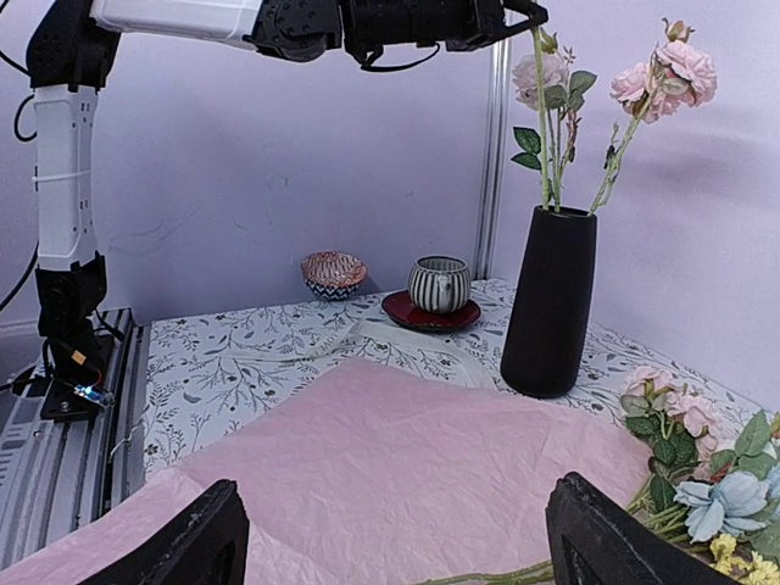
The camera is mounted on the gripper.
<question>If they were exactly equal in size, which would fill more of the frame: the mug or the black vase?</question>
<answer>the black vase</answer>
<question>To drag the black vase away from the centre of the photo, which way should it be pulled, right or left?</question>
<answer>right</answer>
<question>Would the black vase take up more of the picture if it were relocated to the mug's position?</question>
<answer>no</answer>
